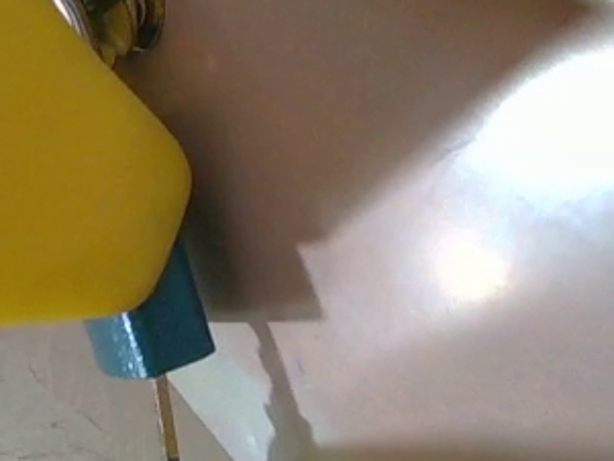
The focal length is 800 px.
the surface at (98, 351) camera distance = 0.080 m
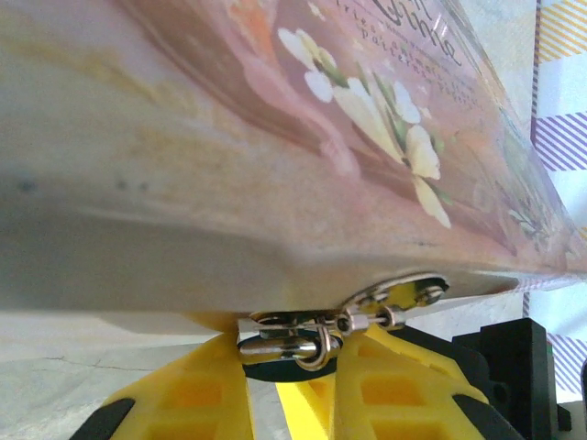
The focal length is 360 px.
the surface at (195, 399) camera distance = 0.063 m
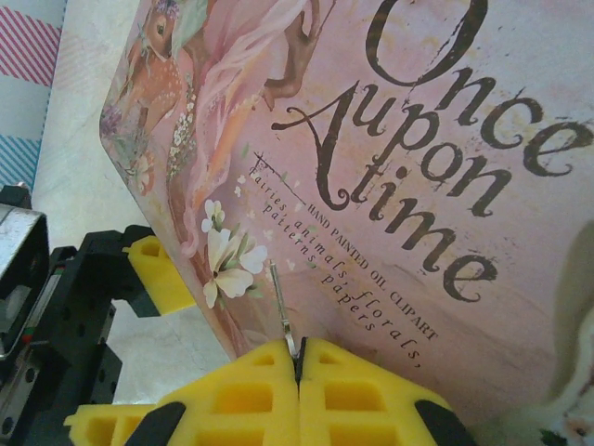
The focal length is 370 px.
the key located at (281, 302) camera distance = 0.103 m
